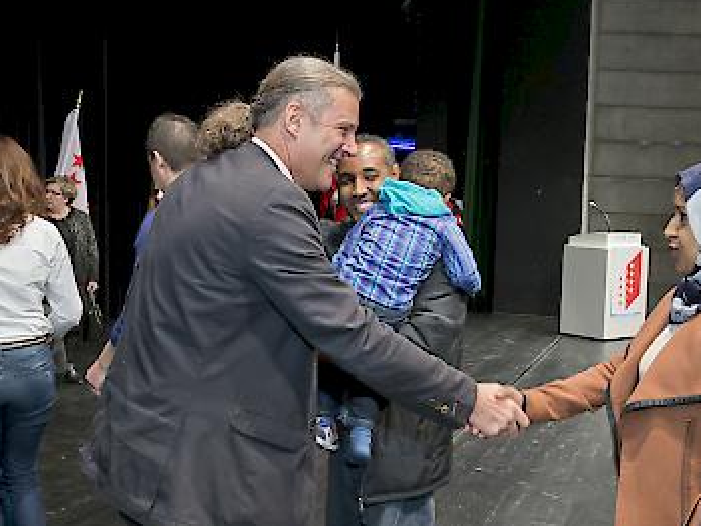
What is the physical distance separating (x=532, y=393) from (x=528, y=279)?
346 inches

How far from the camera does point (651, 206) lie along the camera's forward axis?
11991mm

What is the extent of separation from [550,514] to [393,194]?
2.42 metres

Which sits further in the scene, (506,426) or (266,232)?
(506,426)

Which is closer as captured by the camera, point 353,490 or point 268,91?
point 268,91

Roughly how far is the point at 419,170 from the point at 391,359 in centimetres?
64

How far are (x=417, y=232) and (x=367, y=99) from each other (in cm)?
1163

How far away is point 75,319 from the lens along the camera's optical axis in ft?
9.53

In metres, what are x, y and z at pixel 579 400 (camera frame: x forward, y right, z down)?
(2.04, 0.43, 0.25)

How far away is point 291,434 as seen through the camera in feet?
5.48

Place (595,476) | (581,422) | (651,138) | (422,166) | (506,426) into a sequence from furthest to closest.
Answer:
(651,138), (581,422), (595,476), (422,166), (506,426)

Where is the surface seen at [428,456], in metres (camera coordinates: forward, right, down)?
(2.08, 0.15, 0.37)

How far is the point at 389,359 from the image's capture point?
5.71 ft

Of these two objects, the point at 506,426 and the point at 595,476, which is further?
the point at 595,476

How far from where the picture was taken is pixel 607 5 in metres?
11.9

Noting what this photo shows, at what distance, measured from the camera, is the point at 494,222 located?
1110 cm

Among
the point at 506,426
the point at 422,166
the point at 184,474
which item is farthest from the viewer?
the point at 422,166

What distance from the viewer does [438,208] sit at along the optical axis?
81.9 inches

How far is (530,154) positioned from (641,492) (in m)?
9.41

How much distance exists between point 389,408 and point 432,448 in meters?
0.12

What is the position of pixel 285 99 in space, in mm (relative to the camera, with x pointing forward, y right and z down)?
(1728, -100, -251)

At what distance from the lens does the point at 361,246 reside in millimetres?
2077

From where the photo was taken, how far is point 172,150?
2.57m
